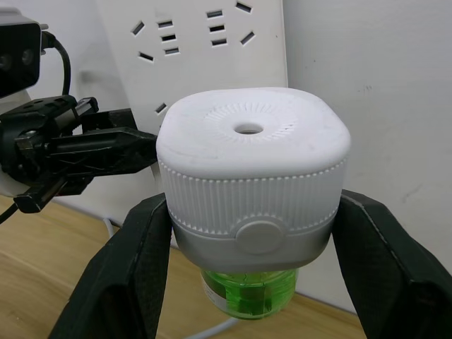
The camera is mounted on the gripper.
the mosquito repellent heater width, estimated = 5.1 cm
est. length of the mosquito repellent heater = 9.2 cm
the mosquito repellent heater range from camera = 6.8 cm
